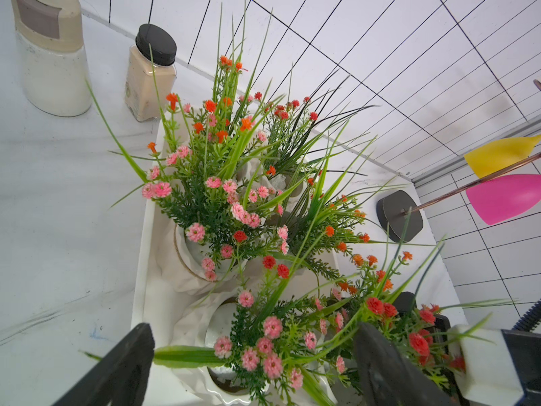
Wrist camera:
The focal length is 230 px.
How far does the black lid sit to either side of the jaws?
1. right 10 centimetres
2. left 10 centimetres
2

Depth of the black lid from the viewer?
1. 67 centimetres
2. 25 centimetres
3. 41 centimetres
2

